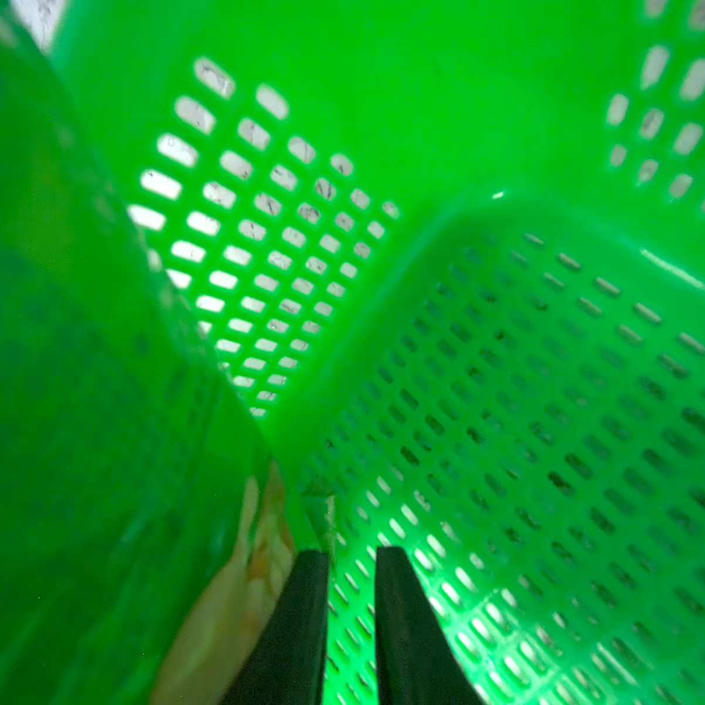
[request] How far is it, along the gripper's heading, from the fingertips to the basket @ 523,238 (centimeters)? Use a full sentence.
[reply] The forward offset of the basket @ 523,238 from the gripper's fingertips along the gripper's axis is 5.4 cm.
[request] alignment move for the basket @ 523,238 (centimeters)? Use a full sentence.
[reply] The end effector points straight at the basket @ 523,238 after shifting 5.2 cm right and 6.4 cm up.
